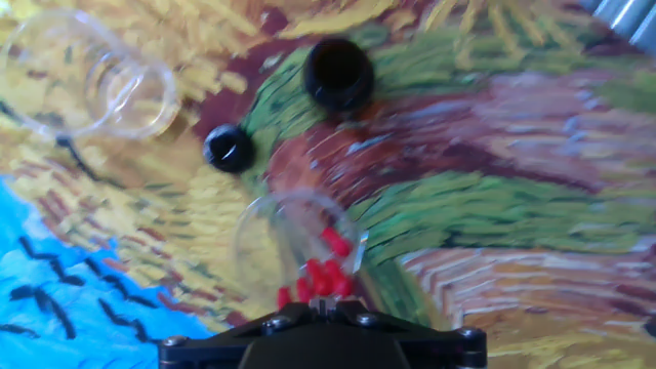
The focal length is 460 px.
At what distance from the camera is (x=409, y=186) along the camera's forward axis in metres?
0.410

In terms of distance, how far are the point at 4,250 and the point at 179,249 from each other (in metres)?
0.161

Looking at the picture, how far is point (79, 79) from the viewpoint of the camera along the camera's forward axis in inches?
16.27

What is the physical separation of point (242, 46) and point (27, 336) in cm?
33.0

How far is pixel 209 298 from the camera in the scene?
419 millimetres

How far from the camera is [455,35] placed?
0.404 m

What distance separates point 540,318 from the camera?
41.0cm

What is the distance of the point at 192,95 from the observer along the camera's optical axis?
41.3 cm

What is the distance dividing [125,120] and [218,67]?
0.314ft

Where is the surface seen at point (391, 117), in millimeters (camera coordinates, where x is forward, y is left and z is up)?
(408, -53, 56)

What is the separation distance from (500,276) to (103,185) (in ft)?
1.193

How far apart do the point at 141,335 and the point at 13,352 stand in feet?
0.401

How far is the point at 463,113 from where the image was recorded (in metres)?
0.406

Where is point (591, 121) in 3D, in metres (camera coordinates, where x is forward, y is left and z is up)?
(0.403, -0.226, 0.051)

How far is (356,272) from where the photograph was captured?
414 mm

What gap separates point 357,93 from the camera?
334mm

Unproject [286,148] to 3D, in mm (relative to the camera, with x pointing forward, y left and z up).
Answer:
(412, 40, 29)

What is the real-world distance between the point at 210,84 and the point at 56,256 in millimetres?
210
